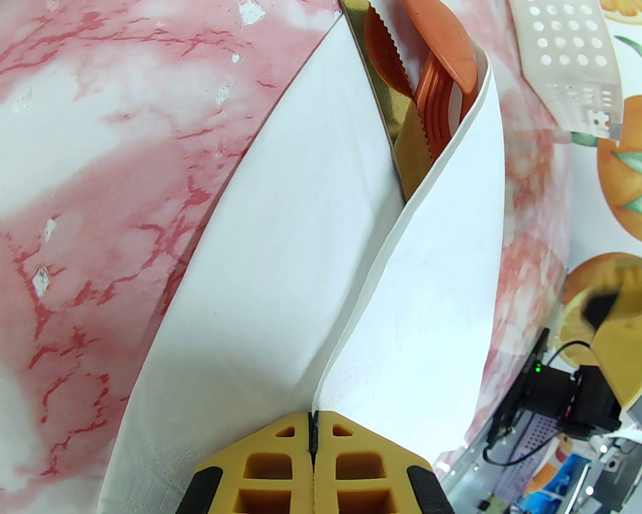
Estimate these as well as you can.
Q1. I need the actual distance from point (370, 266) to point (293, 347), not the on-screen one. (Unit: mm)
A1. approx. 32 millimeters

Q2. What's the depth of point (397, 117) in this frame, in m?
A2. approx. 0.093 meters

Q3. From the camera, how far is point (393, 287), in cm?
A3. approx. 9.9 centimeters

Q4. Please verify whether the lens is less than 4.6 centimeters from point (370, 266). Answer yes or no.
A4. no

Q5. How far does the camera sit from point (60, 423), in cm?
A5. approx. 4.8 centimeters

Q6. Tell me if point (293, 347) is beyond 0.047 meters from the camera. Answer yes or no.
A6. yes

